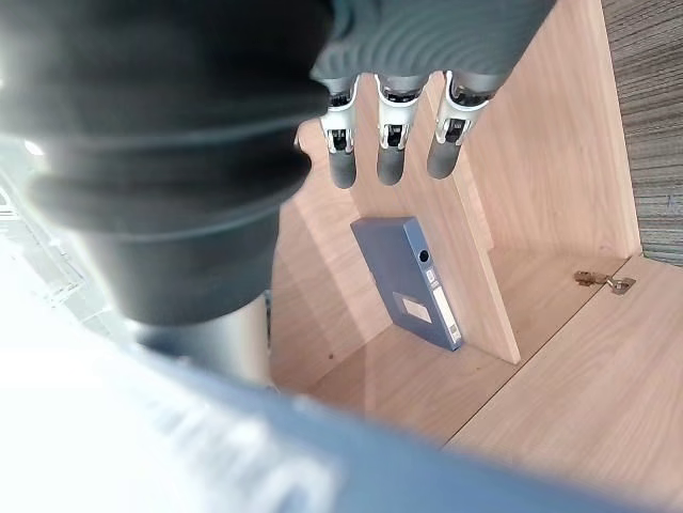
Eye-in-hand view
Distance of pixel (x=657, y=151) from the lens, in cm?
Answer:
43 cm
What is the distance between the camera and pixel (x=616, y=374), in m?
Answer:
0.36 m
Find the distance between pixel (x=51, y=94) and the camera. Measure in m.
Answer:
0.05 m
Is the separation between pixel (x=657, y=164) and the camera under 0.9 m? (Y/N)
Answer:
Y
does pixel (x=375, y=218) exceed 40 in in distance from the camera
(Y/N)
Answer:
N
